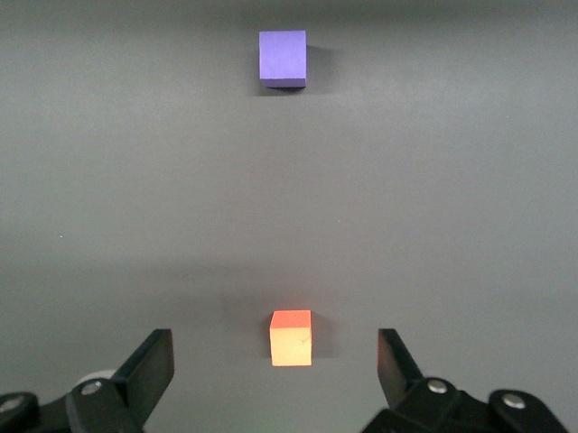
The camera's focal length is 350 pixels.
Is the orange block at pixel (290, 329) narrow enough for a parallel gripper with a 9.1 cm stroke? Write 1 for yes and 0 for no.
1

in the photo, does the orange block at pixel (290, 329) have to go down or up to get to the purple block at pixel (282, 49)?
up

